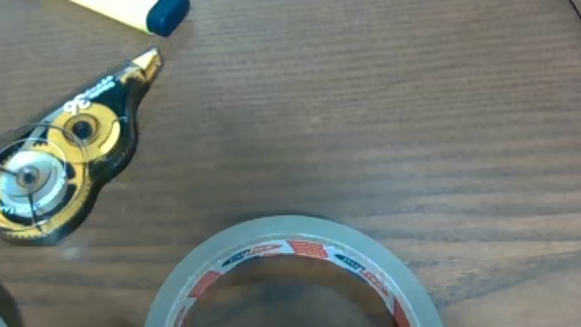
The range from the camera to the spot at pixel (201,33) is 245 mm.
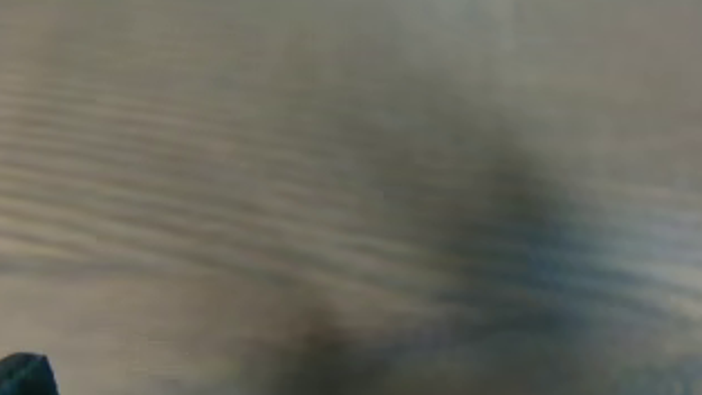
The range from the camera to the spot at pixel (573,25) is 282 mm.
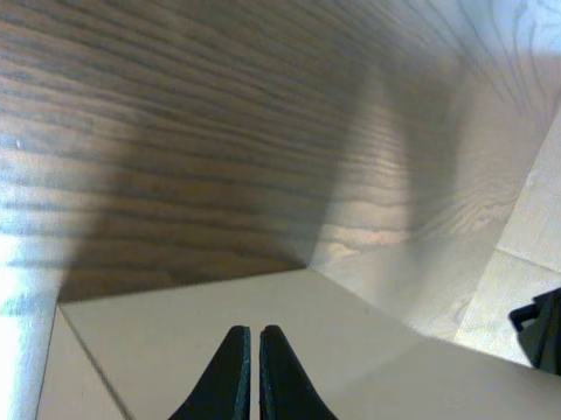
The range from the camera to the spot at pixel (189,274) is 214 mm.
